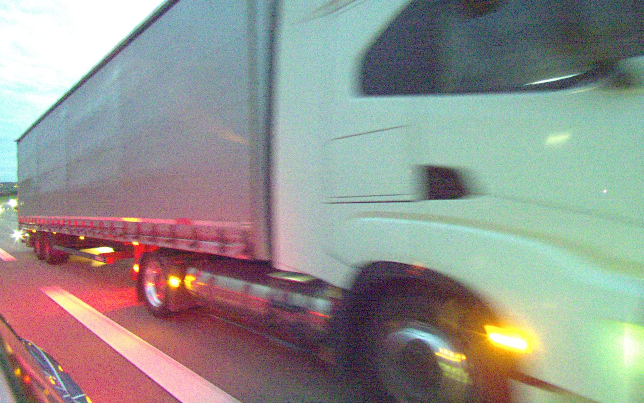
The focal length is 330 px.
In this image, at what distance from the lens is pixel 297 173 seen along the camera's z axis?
270 centimetres

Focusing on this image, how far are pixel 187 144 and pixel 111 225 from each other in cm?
268

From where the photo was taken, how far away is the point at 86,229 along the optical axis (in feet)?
20.0

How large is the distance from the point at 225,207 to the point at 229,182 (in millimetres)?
245

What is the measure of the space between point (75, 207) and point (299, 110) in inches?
260

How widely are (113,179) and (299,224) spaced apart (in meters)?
4.06

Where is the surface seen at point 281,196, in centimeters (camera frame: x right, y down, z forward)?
(-31, -3, 288)

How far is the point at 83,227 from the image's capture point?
21.3 feet

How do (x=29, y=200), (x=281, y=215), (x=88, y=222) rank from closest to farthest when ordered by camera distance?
(x=281, y=215)
(x=88, y=222)
(x=29, y=200)

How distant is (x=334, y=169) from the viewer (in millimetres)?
2498

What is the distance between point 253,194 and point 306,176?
700 mm

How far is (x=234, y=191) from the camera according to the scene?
3.22 metres

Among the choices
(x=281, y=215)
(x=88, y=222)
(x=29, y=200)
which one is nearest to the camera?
(x=281, y=215)

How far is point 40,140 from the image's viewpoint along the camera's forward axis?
9071mm

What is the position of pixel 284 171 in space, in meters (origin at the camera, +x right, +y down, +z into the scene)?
(-0.27, -0.24, 2.82)

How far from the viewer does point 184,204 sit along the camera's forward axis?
3.93 meters

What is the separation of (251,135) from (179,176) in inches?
52.9

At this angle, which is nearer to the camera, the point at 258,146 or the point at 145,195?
the point at 258,146

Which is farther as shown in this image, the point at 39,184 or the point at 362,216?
the point at 39,184

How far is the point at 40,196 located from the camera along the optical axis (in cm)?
930

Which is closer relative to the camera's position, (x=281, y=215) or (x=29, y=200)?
(x=281, y=215)

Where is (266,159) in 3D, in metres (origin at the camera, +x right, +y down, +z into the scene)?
(-0.45, -0.35, 2.98)

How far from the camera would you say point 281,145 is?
2.88 m
